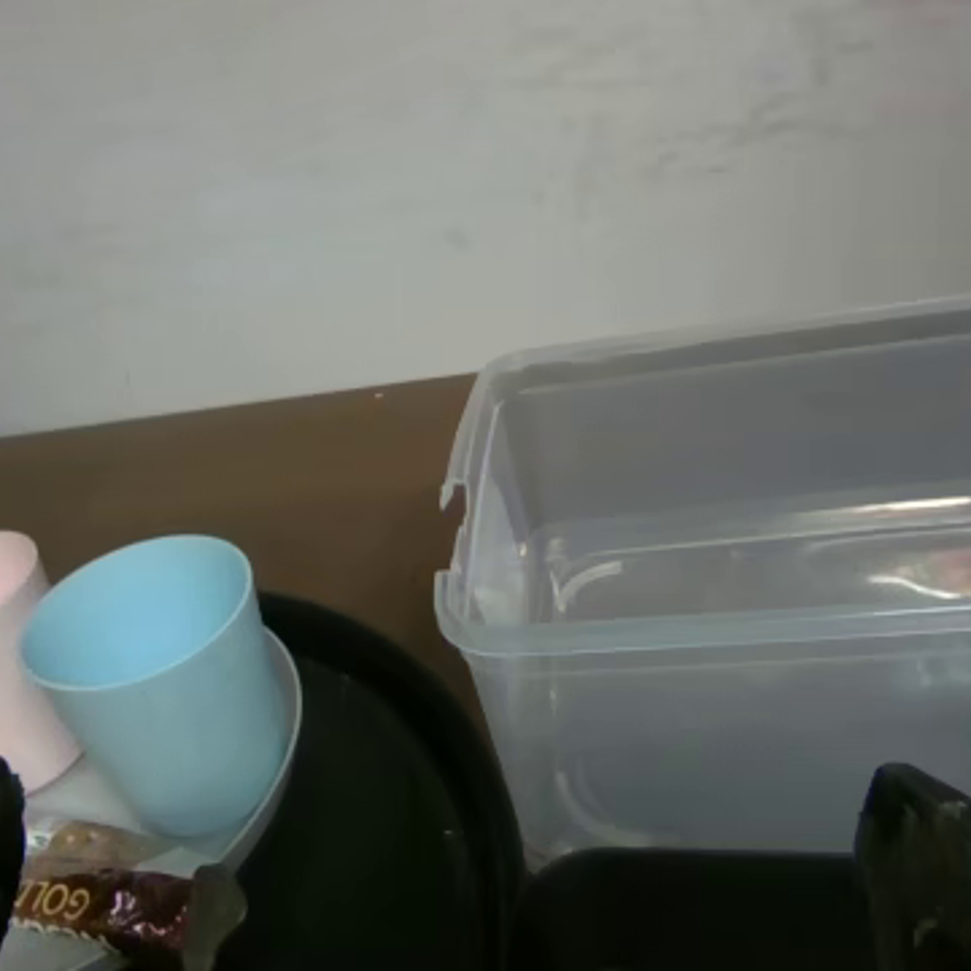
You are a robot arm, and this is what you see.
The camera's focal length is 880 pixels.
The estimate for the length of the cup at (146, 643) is ten centimetres.
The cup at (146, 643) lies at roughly thirty-two centimetres from the camera.
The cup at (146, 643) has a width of seven centimetres.
